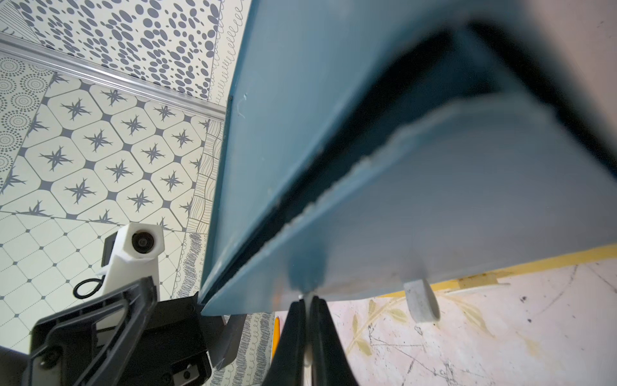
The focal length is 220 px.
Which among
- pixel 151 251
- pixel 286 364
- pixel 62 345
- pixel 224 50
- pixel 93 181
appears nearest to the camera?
pixel 286 364

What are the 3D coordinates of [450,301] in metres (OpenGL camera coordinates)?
(0.144, -0.105, -0.215)

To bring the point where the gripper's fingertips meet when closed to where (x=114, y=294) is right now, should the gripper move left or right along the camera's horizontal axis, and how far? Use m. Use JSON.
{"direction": "left", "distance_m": 0.107}

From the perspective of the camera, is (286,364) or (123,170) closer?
(286,364)

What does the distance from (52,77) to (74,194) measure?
26.3 cm

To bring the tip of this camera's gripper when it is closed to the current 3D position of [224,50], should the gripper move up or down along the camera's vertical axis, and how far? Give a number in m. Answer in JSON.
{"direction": "up", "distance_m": 0.322}

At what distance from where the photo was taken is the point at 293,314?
0.08 meters

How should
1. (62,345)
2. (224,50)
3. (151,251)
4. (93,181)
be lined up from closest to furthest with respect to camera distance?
(62,345)
(151,251)
(224,50)
(93,181)

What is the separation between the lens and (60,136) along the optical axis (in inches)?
19.22

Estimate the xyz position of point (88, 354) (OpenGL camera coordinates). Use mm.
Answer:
(-127, -91, -126)

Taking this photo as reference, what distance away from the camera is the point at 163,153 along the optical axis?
57.5cm

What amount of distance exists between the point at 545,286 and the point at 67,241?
756 mm

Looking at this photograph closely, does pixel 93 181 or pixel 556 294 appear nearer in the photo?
pixel 556 294

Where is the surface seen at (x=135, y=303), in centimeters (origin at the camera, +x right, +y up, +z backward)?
(-9.1, -5.7, -11.5)

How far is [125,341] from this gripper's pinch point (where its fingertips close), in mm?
95

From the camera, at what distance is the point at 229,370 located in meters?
0.56

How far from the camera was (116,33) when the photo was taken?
0.44 metres

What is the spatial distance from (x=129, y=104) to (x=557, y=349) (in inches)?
32.15

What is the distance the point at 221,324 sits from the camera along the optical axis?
0.20 meters

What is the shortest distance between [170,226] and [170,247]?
4.9 cm

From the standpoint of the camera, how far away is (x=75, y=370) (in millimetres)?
120

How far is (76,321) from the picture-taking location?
123 millimetres

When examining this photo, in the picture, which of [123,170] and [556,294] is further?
[123,170]

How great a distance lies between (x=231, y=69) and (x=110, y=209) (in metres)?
0.42

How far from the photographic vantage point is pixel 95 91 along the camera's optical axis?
0.53m

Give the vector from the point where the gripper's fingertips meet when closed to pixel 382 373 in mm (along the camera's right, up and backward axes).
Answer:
(95, -163, -172)

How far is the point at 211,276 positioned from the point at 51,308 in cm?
60.6
